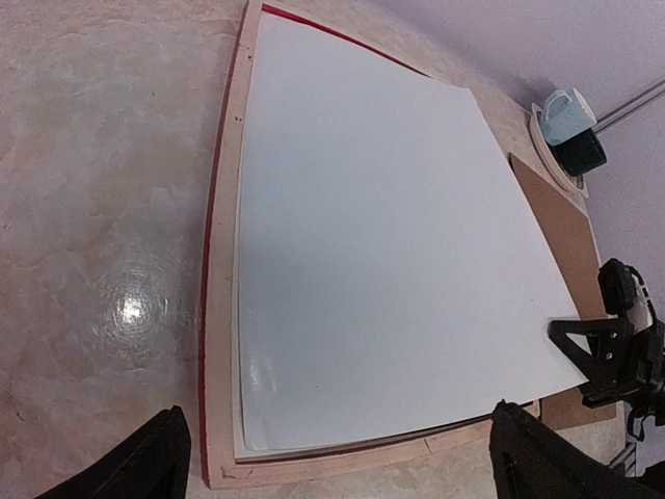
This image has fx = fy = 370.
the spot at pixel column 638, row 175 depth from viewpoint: 61.9 centimeters
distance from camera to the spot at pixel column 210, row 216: 22.5 centimeters
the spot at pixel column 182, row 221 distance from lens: 22.8 centimeters
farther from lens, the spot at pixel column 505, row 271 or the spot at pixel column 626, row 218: The spot at pixel column 626, row 218
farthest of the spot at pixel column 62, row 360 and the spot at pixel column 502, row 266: The spot at pixel column 502, row 266
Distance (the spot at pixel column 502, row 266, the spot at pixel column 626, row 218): 60.4 centimeters
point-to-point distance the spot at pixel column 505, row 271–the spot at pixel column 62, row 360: 34.6 centimeters
